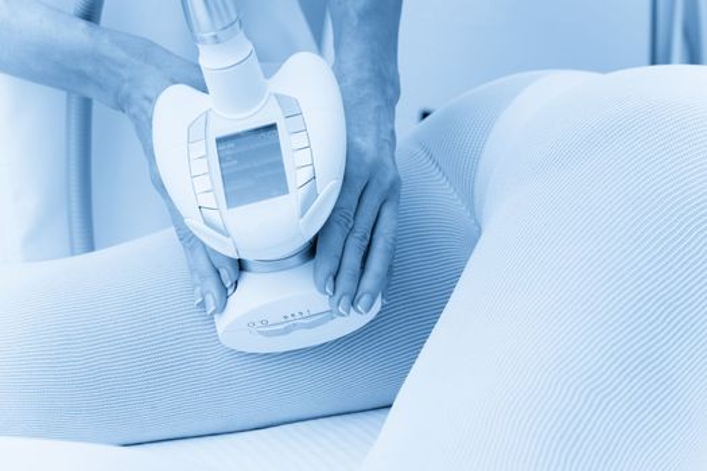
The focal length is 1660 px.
Question: Size comparison between the device base at pixel (283,312) and the white plastic casing at pixel (272,217), please. Which is bigger?
Answer: the white plastic casing

Question: Would a 0.34 m slot accommodate the white plastic casing at pixel (272,217) widthwise? (Y/N)
Answer: Y

Question: How far is the device base at pixel (283,312) from the white plastic casing at pixel (272,217)?
Answer: 0.1 m

Question: Does the device display screen at pixel (252,166) have a width larger than 0.02 m? (Y/N)
Answer: Y

